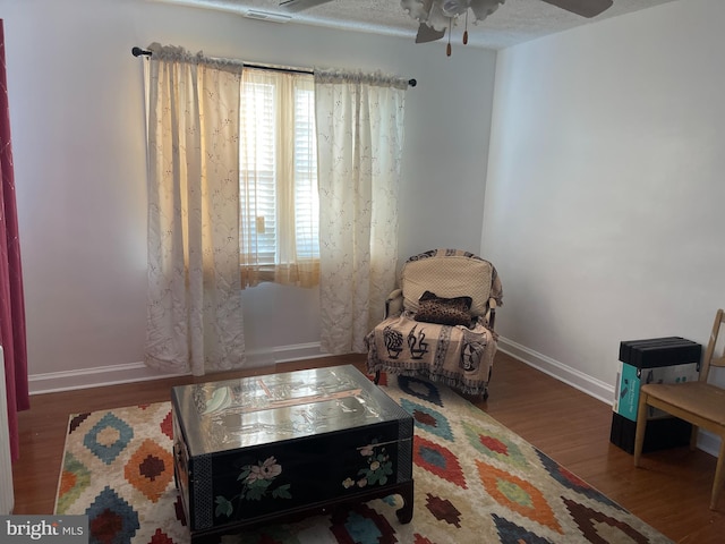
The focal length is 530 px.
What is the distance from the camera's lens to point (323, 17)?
3.52m

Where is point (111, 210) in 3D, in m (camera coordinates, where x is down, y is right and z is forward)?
(-0.40, -1.61, 3.38)

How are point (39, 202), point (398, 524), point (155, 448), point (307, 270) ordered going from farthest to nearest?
point (307, 270), point (39, 202), point (155, 448), point (398, 524)

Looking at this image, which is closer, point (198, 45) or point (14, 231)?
point (14, 231)

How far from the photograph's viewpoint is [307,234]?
3.88 m

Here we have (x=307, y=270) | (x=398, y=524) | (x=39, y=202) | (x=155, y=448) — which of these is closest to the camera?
(x=398, y=524)

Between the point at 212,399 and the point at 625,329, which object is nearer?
the point at 212,399

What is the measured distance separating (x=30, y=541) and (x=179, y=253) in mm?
1930

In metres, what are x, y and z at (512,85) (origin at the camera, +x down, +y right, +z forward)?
(-1.50, 1.21, 4.24)

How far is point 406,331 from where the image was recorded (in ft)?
11.3

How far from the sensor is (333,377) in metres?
2.57

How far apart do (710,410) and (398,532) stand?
5.01 ft

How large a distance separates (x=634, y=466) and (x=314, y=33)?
3.36m

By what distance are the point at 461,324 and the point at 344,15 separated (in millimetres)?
2190

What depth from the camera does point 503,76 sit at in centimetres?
432

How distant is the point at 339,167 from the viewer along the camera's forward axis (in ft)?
12.5

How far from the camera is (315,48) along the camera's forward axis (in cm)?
374

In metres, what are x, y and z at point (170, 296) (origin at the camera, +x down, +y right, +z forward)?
(0.16, -1.27, 3.48)

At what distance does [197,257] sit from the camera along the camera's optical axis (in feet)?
11.3

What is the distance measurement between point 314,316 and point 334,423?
6.71 ft

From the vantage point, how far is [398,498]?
2.34 meters

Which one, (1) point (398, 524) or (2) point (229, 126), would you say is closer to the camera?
(1) point (398, 524)

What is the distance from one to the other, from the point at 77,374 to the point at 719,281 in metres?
3.88
